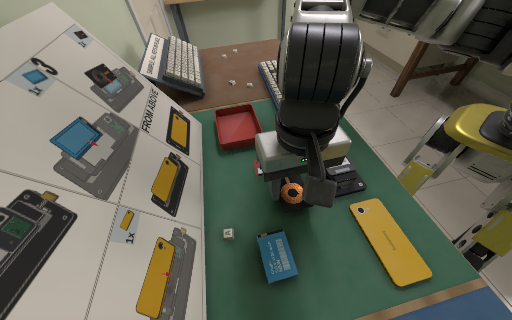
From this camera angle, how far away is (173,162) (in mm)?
338

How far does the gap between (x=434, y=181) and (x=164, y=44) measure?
169.9 cm

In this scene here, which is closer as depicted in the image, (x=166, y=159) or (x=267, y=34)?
(x=166, y=159)

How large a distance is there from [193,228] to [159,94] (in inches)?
11.06

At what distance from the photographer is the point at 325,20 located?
6.89 inches

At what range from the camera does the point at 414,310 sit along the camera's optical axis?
0.821 ft

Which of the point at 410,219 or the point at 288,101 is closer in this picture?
the point at 288,101

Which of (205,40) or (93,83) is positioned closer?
(93,83)

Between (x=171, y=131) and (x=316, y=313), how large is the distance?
0.372m

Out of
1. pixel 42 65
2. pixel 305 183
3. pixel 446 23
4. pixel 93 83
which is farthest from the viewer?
pixel 446 23

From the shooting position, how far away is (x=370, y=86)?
6.639 feet

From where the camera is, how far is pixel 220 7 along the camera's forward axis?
2.014m

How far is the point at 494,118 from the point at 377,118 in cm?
124.8

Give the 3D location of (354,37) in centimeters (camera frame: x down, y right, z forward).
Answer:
(-8.7, 7.0, 13.9)

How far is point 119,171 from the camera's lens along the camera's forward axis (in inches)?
9.65

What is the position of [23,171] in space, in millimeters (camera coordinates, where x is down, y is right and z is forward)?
(10, -203, 170)

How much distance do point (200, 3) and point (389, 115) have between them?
2115 millimetres

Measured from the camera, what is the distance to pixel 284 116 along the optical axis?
0.635 feet

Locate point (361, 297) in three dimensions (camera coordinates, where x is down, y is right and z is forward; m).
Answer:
(0.184, 0.141, 0.260)

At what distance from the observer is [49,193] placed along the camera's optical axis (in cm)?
17.7

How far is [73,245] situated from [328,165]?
0.929 ft

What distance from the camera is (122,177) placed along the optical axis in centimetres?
24.5

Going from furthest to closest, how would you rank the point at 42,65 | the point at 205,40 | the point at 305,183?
the point at 205,40 > the point at 42,65 > the point at 305,183
